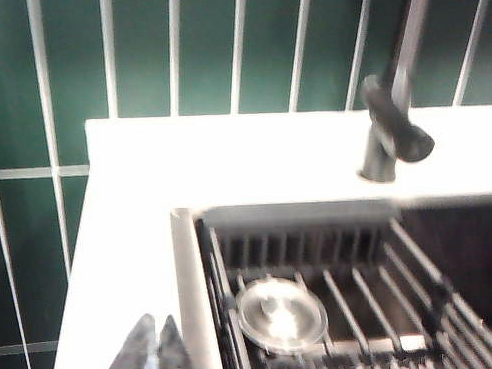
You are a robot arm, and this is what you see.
Q1. Were the wrist camera rolled upside down about its lens axis, would the round metal disc show up to the left or right of the faucet?
A1. Right

Q2. Tracing a straight line with your finger from the round metal disc toward the faucet, do you move left or right?
A2. Right

Q3. If the photo were read like a map with north at the top, which of the faucet or the round metal disc would be further north?
A3. The faucet

